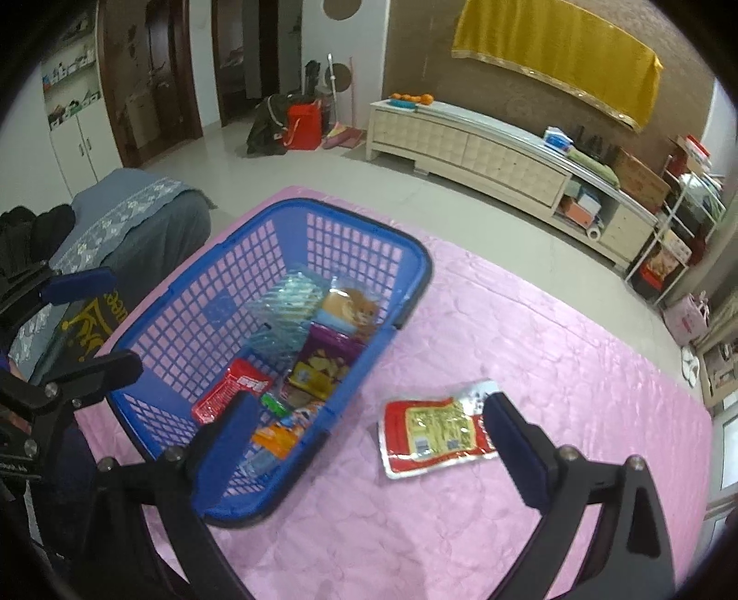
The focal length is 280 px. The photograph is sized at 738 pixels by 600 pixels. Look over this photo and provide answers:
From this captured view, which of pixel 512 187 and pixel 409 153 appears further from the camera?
pixel 409 153

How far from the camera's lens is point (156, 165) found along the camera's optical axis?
149.6cm

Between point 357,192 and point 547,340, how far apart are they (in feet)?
3.63

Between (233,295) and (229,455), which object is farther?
(233,295)

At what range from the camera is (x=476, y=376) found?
287 mm

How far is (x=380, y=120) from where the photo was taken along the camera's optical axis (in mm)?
1202

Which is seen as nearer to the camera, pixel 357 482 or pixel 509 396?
pixel 357 482

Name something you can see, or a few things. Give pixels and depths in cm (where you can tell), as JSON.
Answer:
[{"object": "red packet", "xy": [231, 388]}, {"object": "grey cover", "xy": [134, 208]}, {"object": "pink cloth", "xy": [531, 351], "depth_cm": 30.8}, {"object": "blue plastic basket", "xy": [369, 226], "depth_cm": 23.3}, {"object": "purple chip packet", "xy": [323, 365], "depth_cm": 24.0}]

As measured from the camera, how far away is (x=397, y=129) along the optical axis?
120.2 centimetres

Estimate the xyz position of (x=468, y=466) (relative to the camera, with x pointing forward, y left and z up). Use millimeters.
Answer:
(229, -91, -146)

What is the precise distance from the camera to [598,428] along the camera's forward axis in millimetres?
246

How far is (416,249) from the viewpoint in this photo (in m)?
0.22

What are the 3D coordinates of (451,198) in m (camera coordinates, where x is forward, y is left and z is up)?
(1.226, -0.375, 0.539)

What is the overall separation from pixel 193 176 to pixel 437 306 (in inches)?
68.06

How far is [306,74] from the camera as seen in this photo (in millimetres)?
1264

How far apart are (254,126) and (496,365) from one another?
171.8 centimetres

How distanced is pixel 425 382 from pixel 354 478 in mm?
120

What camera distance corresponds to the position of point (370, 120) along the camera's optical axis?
4.028ft
